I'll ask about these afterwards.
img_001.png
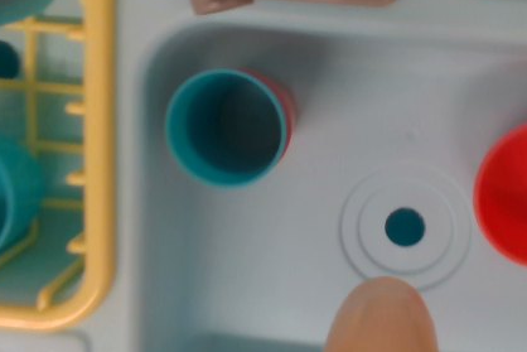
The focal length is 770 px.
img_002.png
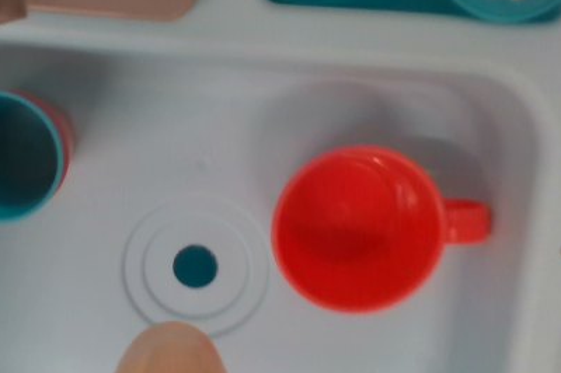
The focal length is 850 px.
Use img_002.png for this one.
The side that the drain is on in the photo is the left.
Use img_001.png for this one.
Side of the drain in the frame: right.
